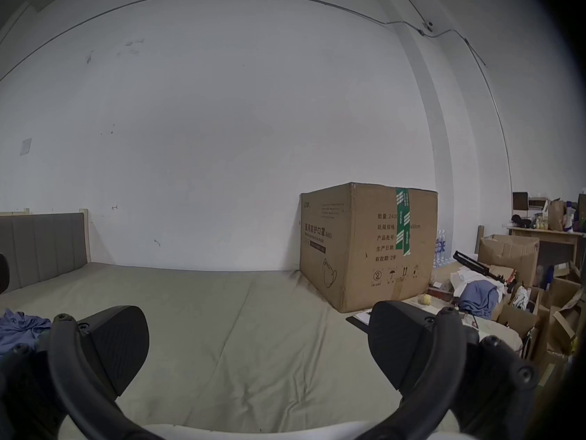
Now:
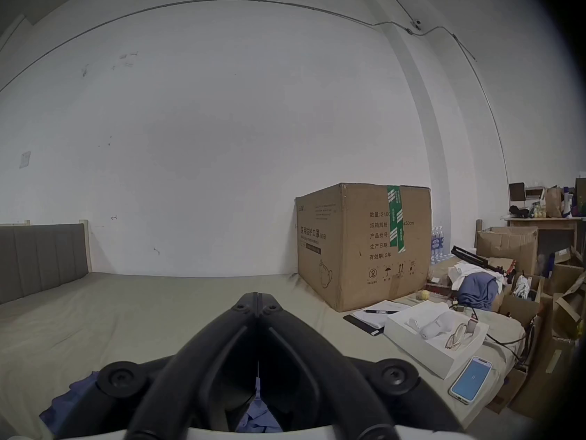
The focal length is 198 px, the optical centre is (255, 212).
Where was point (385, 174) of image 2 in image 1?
[391, 174]
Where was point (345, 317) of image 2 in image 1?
[348, 319]
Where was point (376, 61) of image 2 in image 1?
[387, 59]
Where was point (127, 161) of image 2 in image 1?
[130, 150]
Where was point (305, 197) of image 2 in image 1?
[311, 194]
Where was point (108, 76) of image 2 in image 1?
[112, 63]
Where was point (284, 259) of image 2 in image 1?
[286, 256]
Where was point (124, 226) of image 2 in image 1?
[125, 217]
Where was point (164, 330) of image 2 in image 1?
[164, 327]
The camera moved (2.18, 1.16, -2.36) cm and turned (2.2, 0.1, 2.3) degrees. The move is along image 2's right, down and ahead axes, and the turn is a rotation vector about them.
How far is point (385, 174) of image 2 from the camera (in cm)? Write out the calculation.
Match in image 1: (391, 174)
Lens distortion: too large to triangulate
Estimated depth ~ 135.9 cm
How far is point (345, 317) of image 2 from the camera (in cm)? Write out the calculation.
Match in image 1: (348, 319)
Lens distortion: too large to triangulate
Estimated depth ~ 60.3 cm
